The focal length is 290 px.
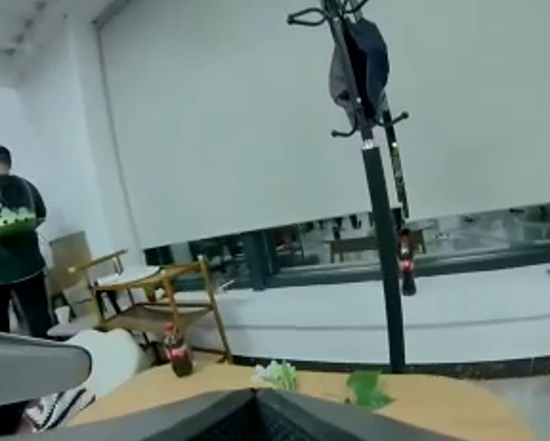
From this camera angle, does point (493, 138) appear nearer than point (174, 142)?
Yes

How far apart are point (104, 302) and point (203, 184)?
2.953ft

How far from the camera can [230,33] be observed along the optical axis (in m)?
1.346

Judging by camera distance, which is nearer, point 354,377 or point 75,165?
point 354,377

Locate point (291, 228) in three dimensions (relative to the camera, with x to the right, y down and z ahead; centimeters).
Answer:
(9.0, 4.1, 159.2)

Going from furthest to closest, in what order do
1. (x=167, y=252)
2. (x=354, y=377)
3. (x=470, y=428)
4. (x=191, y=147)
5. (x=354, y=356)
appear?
(x=167, y=252)
(x=191, y=147)
(x=354, y=356)
(x=354, y=377)
(x=470, y=428)

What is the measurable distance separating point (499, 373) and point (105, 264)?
2.151m

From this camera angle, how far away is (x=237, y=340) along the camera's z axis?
1.411 metres

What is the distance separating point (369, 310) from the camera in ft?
3.703

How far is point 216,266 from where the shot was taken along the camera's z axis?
6.190 feet

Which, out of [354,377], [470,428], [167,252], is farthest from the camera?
[167,252]

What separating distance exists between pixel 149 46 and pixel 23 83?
1507 mm

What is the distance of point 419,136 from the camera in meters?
1.104

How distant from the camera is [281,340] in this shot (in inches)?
51.22

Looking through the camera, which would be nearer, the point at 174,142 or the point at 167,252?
the point at 174,142

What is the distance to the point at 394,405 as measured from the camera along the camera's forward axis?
0.467 meters

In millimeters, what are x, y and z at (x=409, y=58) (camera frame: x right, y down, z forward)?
(551, -668, 1056)

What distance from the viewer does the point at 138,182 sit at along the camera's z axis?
1.790 metres

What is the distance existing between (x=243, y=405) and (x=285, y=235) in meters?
1.538

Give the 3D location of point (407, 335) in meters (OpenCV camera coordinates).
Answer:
(0.534, 0.450, 1.048)

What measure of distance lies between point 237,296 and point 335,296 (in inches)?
22.31

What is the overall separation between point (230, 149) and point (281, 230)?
0.520m

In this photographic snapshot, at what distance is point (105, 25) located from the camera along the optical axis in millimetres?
1691
